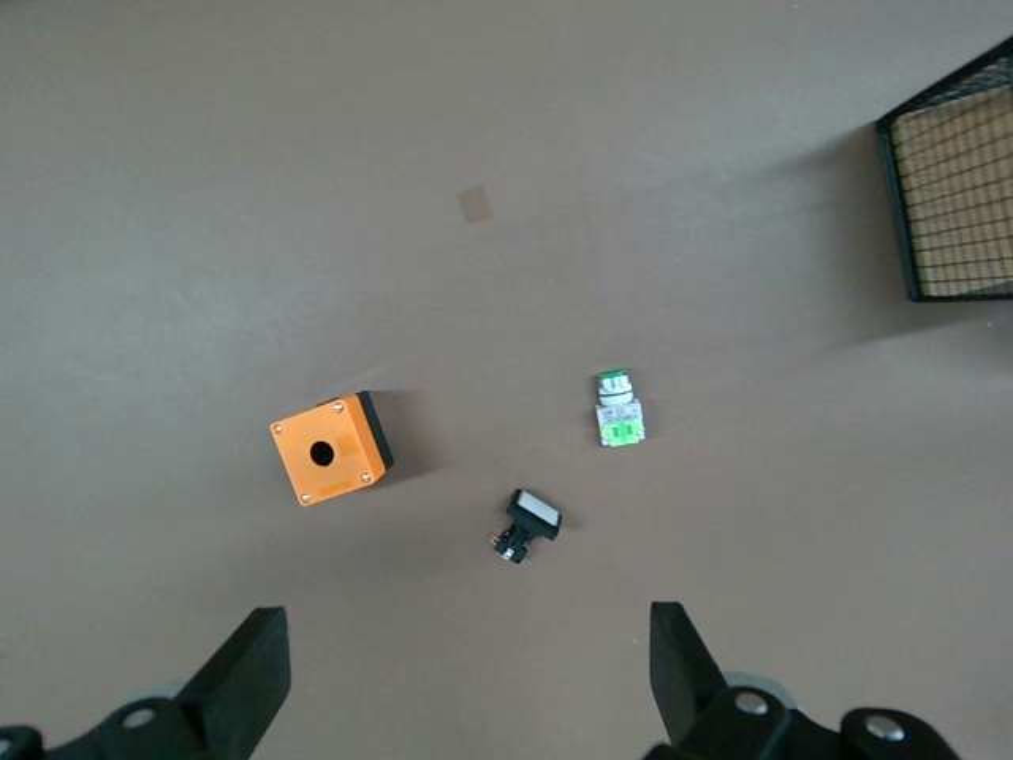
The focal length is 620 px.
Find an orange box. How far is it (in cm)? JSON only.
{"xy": [333, 444], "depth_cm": 51.2}
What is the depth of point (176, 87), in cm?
54.9
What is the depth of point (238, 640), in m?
0.132
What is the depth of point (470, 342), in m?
0.557
